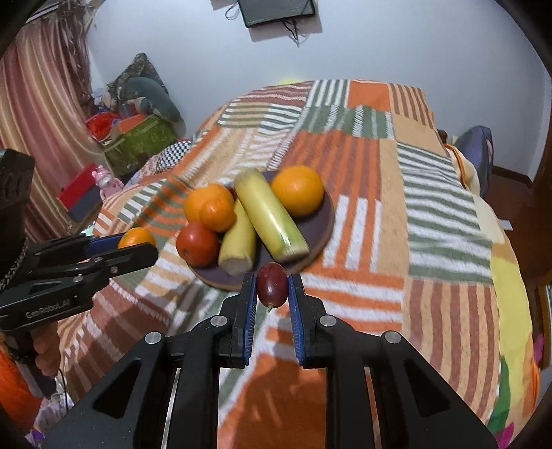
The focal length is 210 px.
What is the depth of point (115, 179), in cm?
81.5
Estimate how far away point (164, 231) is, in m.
0.318
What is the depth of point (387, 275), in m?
0.180
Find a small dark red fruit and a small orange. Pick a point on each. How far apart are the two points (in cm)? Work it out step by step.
Small dark red fruit: pixel (271, 276), depth ≈ 11.4 cm
Small orange: pixel (137, 236), depth ≈ 14.5 cm
Offset across the image ≈ 10.7 cm
Depth offset = 14.5 - 11.4 = 3.1 cm
Distance = √(offset across the image² + depth offset²) = √(10.7² + 3.1²) = 11.1 cm
